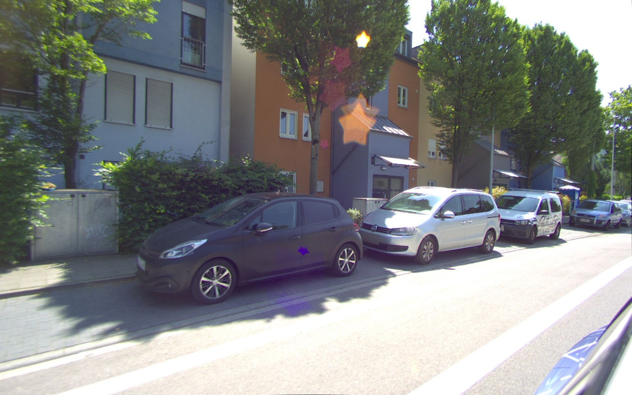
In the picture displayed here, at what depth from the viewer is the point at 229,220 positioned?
479 cm

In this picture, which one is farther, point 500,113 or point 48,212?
point 500,113

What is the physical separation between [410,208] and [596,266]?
165 inches

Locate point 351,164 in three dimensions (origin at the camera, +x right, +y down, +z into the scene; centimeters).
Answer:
(186, -133, 1522)

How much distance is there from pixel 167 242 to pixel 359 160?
11372 millimetres

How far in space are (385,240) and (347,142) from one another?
8840 mm

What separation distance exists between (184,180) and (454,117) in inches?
625

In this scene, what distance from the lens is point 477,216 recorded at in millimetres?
8480

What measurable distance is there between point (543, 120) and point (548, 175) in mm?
7949

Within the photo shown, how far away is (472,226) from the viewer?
838 centimetres

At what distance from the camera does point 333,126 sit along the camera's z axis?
16218 millimetres

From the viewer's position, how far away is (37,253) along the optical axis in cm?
600

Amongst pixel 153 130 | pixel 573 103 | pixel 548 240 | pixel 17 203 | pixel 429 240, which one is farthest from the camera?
pixel 573 103

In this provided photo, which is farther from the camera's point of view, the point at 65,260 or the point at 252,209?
the point at 65,260

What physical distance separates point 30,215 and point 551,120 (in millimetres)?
27360

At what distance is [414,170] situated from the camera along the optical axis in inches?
801

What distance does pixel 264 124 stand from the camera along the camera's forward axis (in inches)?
553

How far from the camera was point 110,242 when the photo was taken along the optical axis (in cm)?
674

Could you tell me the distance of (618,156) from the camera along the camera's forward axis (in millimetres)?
40034

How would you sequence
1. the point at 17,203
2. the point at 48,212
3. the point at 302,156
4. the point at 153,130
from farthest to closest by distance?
1. the point at 302,156
2. the point at 153,130
3. the point at 48,212
4. the point at 17,203

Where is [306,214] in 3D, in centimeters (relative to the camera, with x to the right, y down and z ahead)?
(-9, 33, 538)

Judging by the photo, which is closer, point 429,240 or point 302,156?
point 429,240

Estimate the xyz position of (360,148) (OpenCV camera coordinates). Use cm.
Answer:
(219, -195, 1477)
